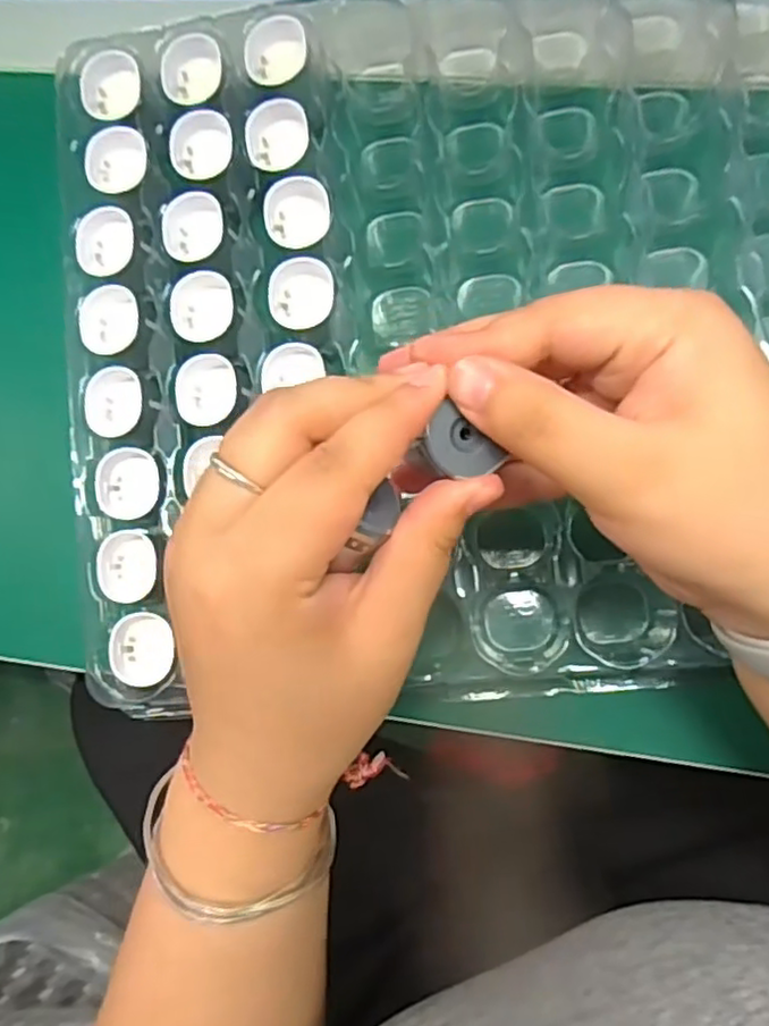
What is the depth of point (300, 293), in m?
0.306
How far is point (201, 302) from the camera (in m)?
0.313
